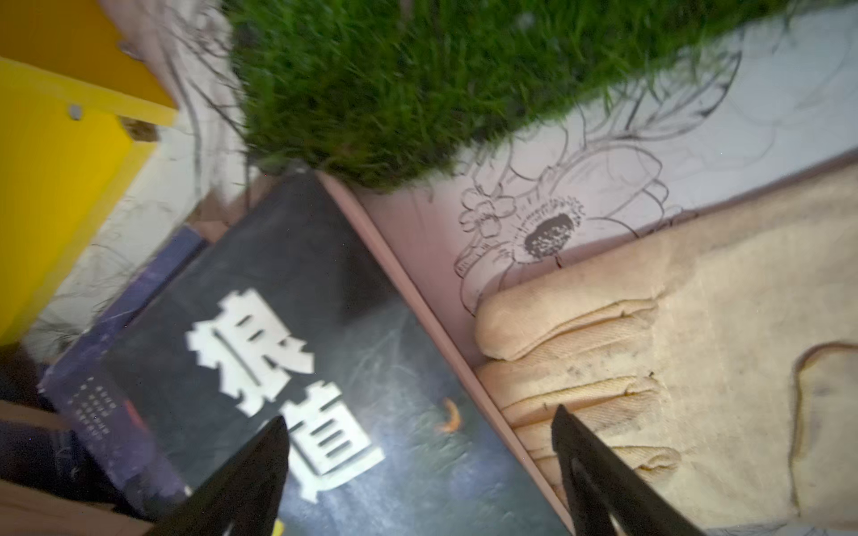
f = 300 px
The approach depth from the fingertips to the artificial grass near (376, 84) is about 8.6 centimeters.
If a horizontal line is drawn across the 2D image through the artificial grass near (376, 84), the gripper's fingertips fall below it.
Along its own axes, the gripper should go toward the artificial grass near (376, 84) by 2.1 centimeters left and 9.4 centimeters up.
